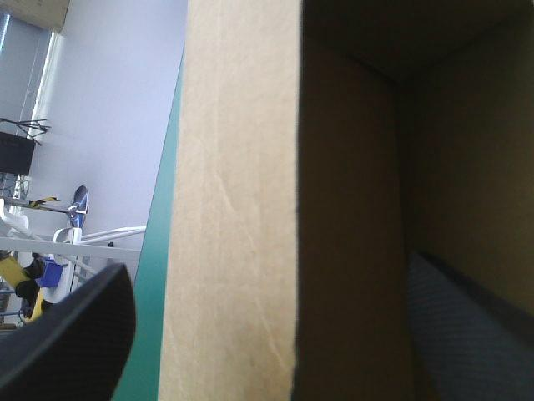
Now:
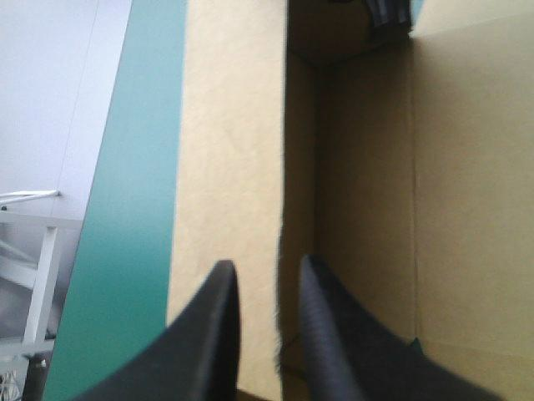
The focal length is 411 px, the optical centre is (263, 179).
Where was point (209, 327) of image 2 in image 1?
on the gripper
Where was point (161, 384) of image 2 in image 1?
on the gripper
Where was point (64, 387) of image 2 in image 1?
out of view
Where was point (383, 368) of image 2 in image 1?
on the gripper
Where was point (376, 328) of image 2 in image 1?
on the gripper
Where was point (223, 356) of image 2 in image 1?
on the gripper
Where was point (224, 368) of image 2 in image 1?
on the gripper
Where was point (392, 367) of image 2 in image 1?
on the gripper
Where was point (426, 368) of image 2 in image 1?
on the gripper
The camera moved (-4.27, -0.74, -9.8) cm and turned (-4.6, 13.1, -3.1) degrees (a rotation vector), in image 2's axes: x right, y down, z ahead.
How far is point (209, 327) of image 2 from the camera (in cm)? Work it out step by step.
Match in image 1: it moves with the camera, so can't triangulate
Depth by eye ≈ 8.1 cm
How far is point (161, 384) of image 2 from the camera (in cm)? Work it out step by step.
Match in image 1: it moves with the camera, so can't triangulate
Depth by eye ≈ 6.2 cm
